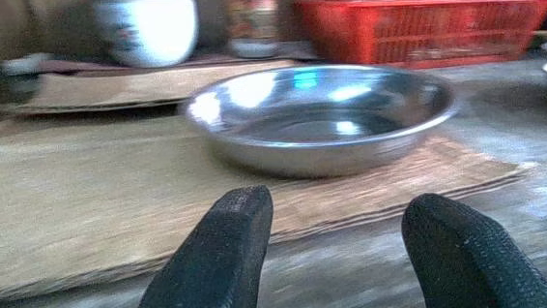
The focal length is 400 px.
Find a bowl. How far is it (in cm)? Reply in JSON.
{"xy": [323, 120], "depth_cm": 27.6}
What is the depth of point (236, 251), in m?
0.068
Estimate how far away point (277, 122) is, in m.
0.273
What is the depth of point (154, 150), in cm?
24.1
